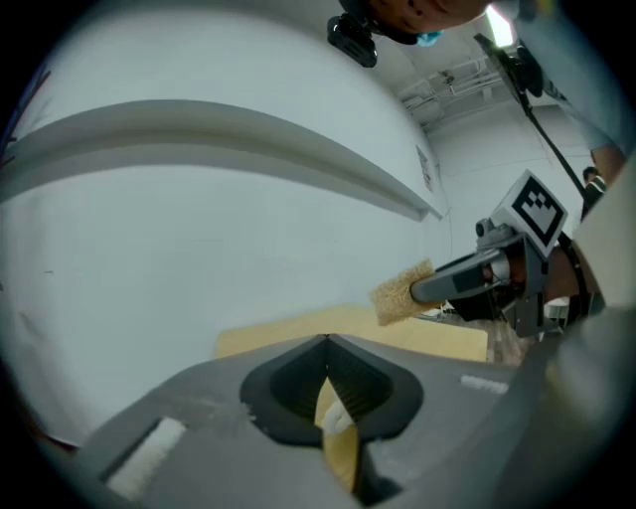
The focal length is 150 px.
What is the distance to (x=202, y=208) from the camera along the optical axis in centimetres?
39.4

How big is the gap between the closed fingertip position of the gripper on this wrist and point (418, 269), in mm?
117

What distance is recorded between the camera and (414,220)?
140.3 cm

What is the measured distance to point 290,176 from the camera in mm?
579

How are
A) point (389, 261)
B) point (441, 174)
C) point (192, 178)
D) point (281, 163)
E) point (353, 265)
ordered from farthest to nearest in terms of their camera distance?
1. point (441, 174)
2. point (389, 261)
3. point (353, 265)
4. point (281, 163)
5. point (192, 178)

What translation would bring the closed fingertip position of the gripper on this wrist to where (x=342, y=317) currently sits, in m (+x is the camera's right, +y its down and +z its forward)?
(0.072, 0.189, 0.447)

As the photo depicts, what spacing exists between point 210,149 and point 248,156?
0.468 ft

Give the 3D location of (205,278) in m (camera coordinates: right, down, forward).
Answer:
(-0.372, 0.075, 0.406)

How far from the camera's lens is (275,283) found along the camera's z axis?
1.820 ft

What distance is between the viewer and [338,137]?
1.796 ft

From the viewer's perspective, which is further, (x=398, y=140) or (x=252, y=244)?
(x=398, y=140)

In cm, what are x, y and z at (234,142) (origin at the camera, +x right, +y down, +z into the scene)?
(-32.4, -41.7, 43.1)

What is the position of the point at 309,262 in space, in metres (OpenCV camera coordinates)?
(-0.053, 0.033, 0.645)

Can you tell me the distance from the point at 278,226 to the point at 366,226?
547mm

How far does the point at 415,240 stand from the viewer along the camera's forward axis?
1413 millimetres

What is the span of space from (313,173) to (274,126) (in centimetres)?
26.1

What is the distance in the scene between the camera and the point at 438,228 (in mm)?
1717

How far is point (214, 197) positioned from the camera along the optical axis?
0.414 m

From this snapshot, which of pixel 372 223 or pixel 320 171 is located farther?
pixel 372 223

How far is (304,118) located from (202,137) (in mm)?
377

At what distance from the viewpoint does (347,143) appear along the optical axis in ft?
1.905

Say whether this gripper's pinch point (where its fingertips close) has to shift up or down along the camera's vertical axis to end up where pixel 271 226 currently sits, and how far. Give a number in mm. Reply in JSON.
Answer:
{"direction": "up", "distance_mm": 163}

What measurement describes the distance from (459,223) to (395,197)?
1454mm

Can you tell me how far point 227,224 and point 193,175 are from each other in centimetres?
20.3

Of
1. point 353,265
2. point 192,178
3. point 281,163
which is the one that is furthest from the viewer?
point 353,265

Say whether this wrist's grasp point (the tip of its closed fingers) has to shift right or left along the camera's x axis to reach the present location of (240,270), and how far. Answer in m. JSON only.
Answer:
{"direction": "left", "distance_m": 0.285}

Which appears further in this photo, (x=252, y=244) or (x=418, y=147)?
(x=418, y=147)
